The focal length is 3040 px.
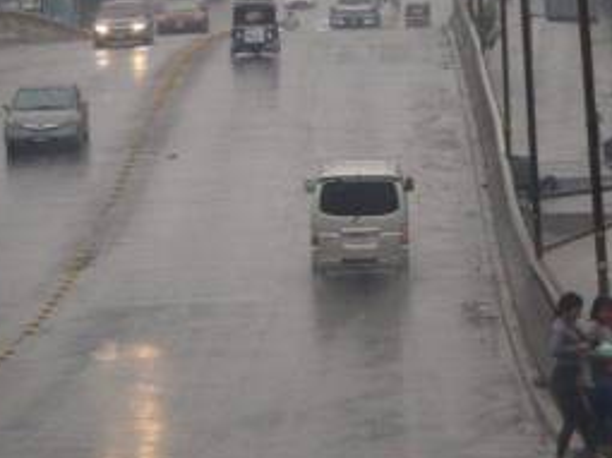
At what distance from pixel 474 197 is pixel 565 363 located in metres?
33.1

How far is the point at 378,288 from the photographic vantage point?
4952cm

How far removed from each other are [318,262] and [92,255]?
193 inches

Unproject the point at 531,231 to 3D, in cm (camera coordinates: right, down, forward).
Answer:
(441, 4, 5968)

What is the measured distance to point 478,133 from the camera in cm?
6925

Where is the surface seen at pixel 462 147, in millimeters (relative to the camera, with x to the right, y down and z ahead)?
(3446, -1805, 67298)

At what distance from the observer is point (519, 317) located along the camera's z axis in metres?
45.4

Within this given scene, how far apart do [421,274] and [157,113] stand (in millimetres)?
25892

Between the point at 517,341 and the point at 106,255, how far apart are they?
1244cm

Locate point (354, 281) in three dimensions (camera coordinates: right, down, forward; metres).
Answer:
(0.80, 0.88, 50.57)

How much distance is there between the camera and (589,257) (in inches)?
2802

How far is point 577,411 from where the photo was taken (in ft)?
88.7

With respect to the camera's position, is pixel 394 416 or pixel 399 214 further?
pixel 399 214

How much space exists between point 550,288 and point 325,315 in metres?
5.07

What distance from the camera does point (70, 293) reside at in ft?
162

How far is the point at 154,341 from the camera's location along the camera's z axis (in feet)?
144

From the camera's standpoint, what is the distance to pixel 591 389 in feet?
89.0

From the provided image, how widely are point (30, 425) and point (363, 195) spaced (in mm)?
16942

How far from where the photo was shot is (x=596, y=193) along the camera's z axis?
4374 cm

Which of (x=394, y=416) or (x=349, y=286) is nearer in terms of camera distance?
(x=394, y=416)
